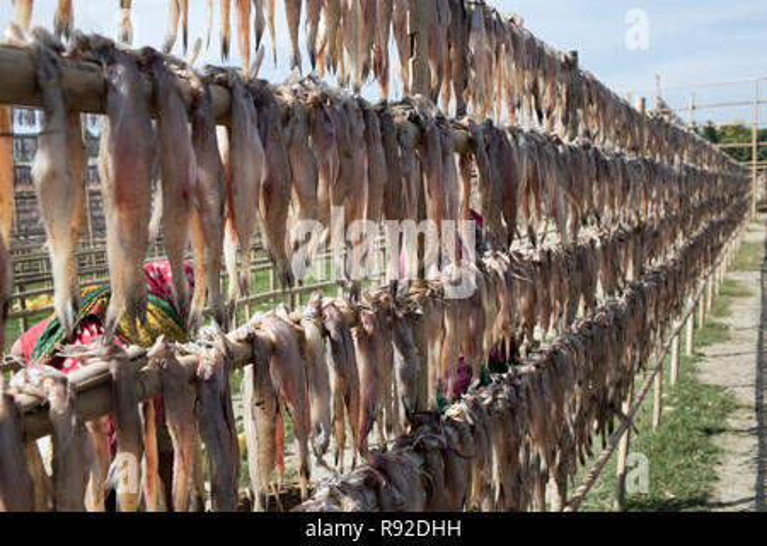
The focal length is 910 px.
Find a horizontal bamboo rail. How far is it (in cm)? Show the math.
Location: (101, 384)
Edges: (23, 417), (249, 343)
Size in the image = sqrt((249 - 23)^2 + (417 - 343)^2) = 238 px
Actual size ≈ 55.7 cm
Depth = focal length * actual size / size in the image = 910 * 55.7 / 238 = 213.0 cm
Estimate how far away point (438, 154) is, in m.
2.705
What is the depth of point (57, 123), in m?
1.973
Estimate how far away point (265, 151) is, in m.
2.251
